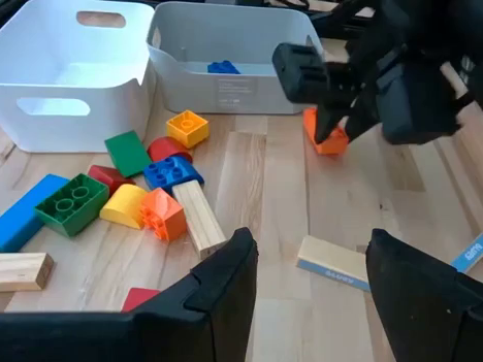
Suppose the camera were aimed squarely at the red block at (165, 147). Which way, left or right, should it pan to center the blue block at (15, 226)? Left.
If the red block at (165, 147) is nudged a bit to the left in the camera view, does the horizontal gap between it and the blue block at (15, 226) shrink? Yes.
